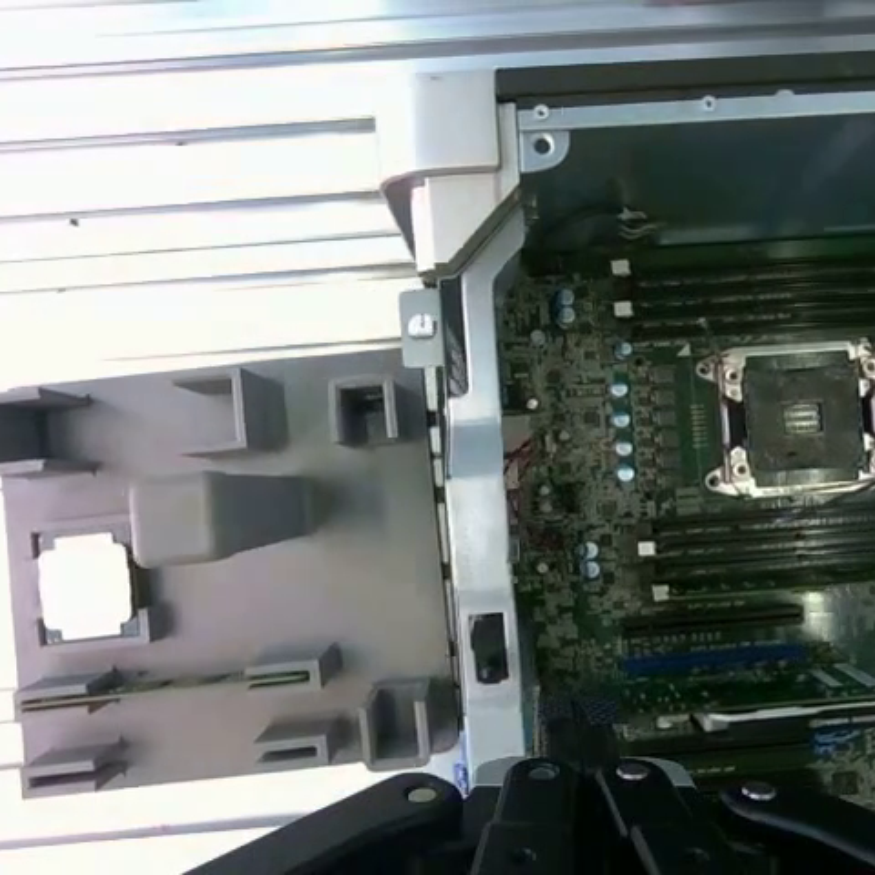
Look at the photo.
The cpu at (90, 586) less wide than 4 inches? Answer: Yes
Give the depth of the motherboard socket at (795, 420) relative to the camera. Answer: Roughly 35.9 centimetres
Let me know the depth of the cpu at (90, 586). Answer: Roughly 34.8 centimetres
